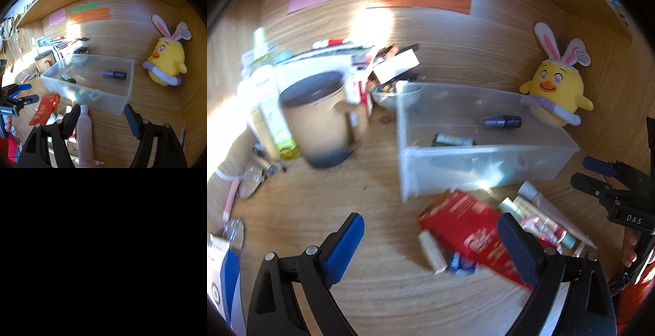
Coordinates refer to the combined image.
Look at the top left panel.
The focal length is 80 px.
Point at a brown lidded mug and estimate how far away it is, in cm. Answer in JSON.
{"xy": [45, 62], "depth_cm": 24.6}
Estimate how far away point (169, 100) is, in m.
0.192
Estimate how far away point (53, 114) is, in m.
0.165
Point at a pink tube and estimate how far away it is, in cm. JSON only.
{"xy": [85, 135], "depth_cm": 13.0}
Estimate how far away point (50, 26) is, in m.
0.323
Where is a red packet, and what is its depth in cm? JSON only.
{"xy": [44, 110], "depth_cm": 15.9}
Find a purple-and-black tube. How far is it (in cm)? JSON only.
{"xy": [114, 74], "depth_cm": 26.5}
